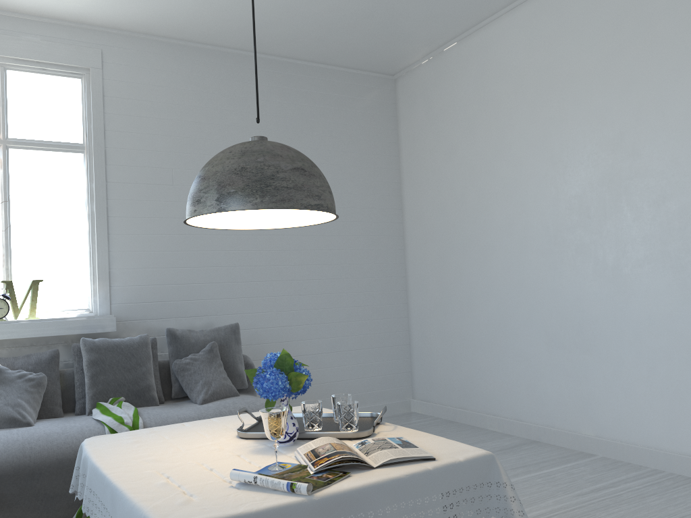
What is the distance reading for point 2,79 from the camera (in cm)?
477

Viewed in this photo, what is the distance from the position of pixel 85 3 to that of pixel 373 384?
4.33 meters

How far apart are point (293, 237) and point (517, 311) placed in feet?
7.34

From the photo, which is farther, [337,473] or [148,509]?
[337,473]

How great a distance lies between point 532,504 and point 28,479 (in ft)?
9.57

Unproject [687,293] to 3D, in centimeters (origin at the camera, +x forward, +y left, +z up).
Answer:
(386, -221, -15)

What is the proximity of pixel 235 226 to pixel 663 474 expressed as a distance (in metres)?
3.27

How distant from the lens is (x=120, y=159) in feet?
16.8

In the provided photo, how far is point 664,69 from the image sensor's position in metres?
3.96

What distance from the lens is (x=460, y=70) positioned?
569 centimetres

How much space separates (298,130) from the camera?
6009 millimetres

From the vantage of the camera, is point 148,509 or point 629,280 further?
point 629,280

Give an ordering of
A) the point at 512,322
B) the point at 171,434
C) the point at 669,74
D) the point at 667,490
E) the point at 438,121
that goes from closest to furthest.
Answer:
the point at 171,434 → the point at 667,490 → the point at 669,74 → the point at 512,322 → the point at 438,121

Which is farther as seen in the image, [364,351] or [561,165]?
[364,351]

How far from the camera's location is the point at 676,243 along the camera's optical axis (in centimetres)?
391

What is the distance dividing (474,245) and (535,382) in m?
1.37

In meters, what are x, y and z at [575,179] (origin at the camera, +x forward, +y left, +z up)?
(4.58, -1.77, 0.70)

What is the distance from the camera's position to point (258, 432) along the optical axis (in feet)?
8.32

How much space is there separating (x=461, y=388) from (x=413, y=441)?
11.9ft

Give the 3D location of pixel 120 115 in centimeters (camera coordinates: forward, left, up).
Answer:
(516, 194, 133)

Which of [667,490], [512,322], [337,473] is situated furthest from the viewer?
[512,322]

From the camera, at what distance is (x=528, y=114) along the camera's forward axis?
16.3ft

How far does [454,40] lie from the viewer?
18.8ft
